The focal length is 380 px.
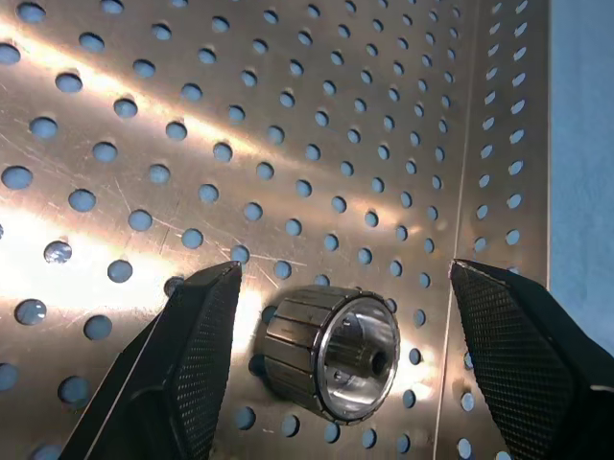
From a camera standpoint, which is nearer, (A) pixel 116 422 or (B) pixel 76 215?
(A) pixel 116 422

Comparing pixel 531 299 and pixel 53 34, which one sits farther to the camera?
pixel 53 34

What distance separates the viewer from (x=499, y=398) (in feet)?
0.255

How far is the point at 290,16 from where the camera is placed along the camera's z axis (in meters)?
0.163

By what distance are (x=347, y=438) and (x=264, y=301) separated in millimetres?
60

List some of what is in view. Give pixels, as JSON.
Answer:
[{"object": "single metal roller", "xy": [331, 354]}]

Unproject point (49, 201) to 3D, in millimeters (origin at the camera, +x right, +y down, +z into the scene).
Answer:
(-73, -8, 108)

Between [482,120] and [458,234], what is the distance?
0.067 m

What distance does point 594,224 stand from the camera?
24.1 cm

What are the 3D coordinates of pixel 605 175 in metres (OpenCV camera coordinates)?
(0.216, -0.037, 0.264)

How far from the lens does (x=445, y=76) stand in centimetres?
21.3

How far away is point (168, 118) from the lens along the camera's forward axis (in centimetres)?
13.0

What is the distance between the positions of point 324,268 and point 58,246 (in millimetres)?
90

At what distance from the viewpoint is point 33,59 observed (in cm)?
11.3

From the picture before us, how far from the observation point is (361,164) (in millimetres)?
168

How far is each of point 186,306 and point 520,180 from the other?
16.7 centimetres

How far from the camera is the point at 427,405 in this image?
0.158 m

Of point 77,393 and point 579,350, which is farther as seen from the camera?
point 77,393
